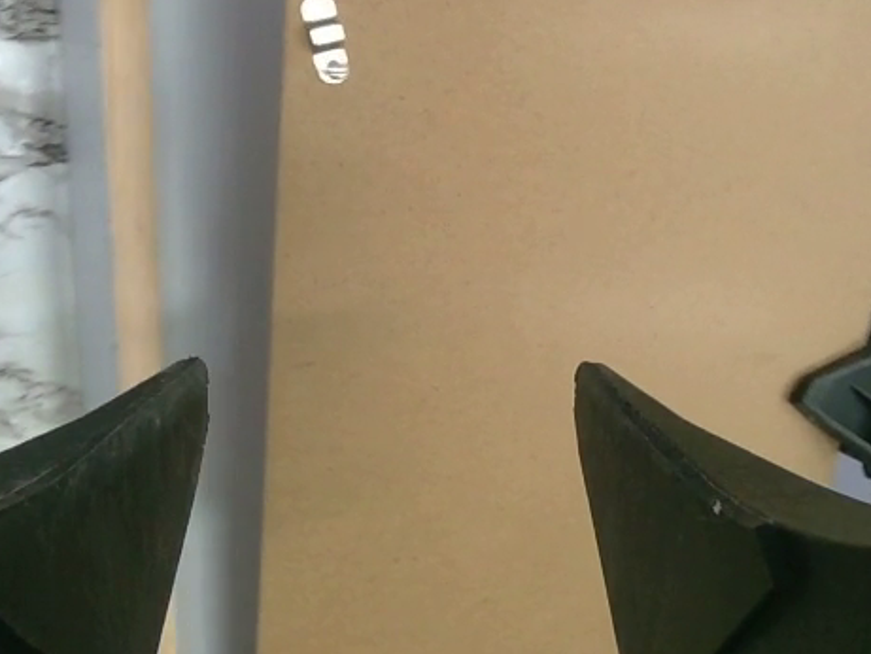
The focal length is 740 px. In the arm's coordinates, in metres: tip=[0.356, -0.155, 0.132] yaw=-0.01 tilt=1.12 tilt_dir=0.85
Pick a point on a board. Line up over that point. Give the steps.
Board: pixel (607, 201)
Going straight down, the gripper lands at: (116, 325)
Offset right in the image: about 0.131 m
Offset up in the image: about 0.033 m
Image right, in the arm's axes = (cos(yaw), sin(yaw)) = (cos(-0.01), sin(-0.01)) = (1.000, -0.010)
Image up, in the arm's axes = (-sin(yaw), cos(yaw)) = (0.010, 1.000)
Move = offset right * image right + offset up * image up = 0.131 * (1.000, -0.010) + 0.033 * (0.010, 1.000) = (0.131, 0.032) m
Target = tip + move = (0.356, -0.155) + (0.131, 0.032) = (0.487, -0.123) m
Distance to move = sqrt(0.131^2 + 0.032^2) = 0.135 m
Lined up to begin with (within 0.02 m)? 0.135 >= 0.02, so no
